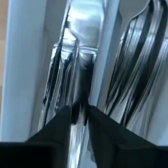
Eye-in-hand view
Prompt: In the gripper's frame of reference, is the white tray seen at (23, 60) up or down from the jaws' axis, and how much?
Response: 33 millimetres up.

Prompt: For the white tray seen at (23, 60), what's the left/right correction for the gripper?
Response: Should be 41 millimetres to the left.

